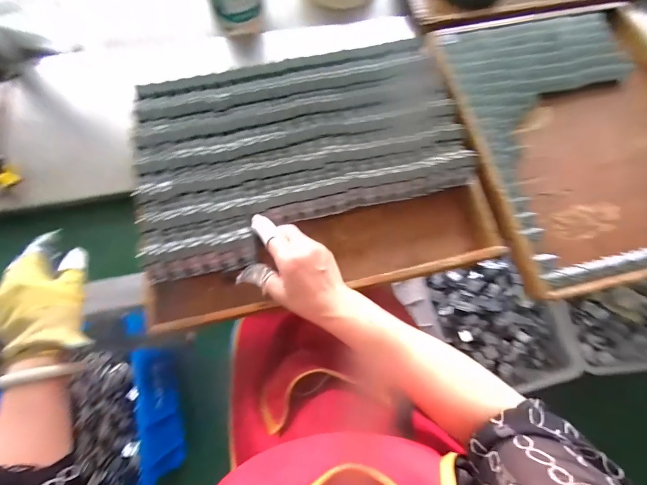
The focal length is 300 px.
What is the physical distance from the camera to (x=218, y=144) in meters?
0.453

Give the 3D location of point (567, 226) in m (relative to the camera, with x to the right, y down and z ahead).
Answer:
(0.379, -0.025, 0.471)

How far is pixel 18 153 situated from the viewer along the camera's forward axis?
56.2 cm

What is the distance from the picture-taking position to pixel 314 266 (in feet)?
1.096

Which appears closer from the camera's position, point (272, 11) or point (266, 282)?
point (266, 282)

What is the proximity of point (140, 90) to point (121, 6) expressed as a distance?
0.454 m

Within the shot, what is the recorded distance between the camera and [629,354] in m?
0.866

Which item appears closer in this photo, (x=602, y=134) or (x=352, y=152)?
(x=352, y=152)

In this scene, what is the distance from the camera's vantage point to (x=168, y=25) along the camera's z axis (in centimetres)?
81.4

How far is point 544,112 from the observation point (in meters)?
0.512

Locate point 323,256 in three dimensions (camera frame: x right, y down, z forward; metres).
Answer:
(0.000, 0.017, 0.356)

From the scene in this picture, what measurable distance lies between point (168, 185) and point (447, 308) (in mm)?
797

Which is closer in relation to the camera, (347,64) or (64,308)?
(64,308)

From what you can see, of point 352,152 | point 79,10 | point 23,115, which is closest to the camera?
point 352,152

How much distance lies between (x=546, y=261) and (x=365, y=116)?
34.2 centimetres

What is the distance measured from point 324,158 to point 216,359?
973mm

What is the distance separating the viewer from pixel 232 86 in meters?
0.494

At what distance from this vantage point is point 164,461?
2.857 ft

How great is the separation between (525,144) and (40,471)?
2.463 ft

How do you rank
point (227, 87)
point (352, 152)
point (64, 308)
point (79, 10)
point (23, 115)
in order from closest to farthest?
1. point (64, 308)
2. point (352, 152)
3. point (227, 87)
4. point (23, 115)
5. point (79, 10)

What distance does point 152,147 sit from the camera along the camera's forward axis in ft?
1.475

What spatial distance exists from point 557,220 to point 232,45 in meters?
0.710

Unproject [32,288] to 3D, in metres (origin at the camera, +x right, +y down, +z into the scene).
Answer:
(-0.315, 0.050, 0.328)
